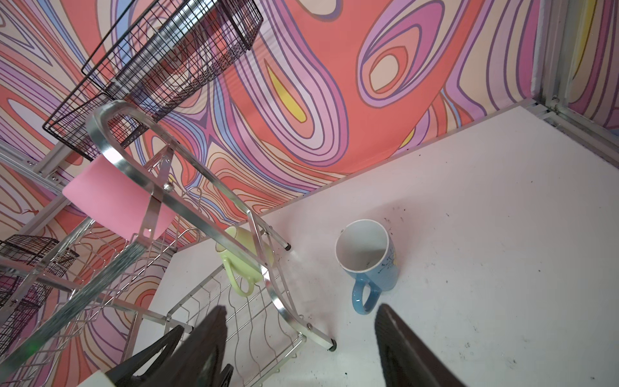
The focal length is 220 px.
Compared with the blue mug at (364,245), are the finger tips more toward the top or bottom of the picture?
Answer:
bottom
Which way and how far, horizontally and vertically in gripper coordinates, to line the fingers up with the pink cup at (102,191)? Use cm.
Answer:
left 21.7 centimeters / down 2.0 centimeters
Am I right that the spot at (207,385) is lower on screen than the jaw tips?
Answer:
yes
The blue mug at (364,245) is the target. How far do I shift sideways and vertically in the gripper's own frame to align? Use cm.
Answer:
right 11.8 centimeters / down 15.3 centimeters
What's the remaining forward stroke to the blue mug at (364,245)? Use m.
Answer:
around 0.228 meters
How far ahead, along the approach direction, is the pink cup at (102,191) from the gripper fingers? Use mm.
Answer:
around 159 millimeters
